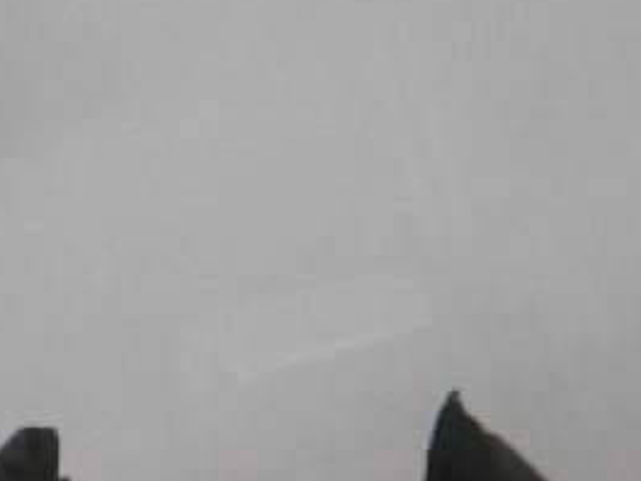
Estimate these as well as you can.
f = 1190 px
* **camera range to point (321, 251):** 37 cm
* **point (384, 214) distance from lens:** 37 cm
* **more remote of point (501, 465) and point (484, 256):** Point (484, 256)
* **measured depth of point (166, 389):** 38 cm
* **point (78, 467) z distance from camera:** 38 cm
* **lens-to-point (256, 453) distance:** 40 cm
